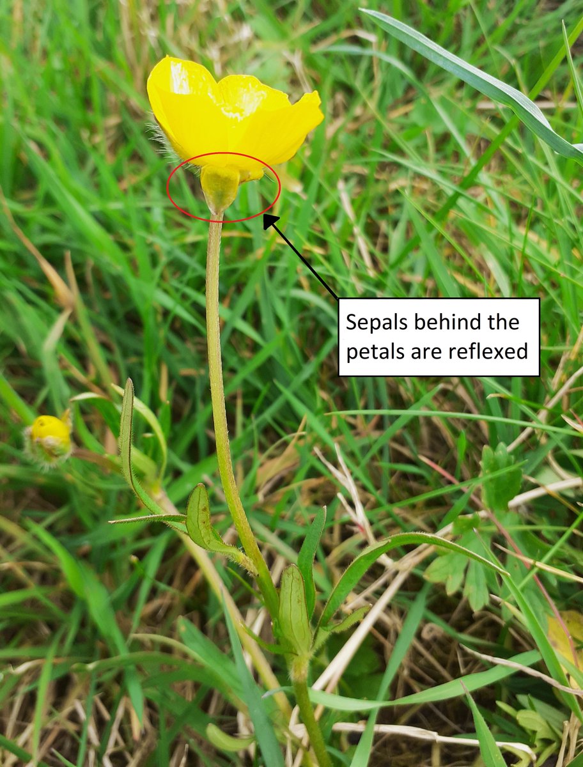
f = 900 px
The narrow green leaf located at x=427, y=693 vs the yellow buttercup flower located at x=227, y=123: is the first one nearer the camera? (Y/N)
N.
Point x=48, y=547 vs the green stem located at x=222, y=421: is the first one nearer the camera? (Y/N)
N.
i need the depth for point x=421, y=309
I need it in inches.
About 7.7 inches.
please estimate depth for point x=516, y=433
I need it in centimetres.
About 18.6 centimetres.
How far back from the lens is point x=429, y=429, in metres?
About 0.203 metres.
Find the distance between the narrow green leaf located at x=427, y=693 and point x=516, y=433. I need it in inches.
About 2.2 inches.
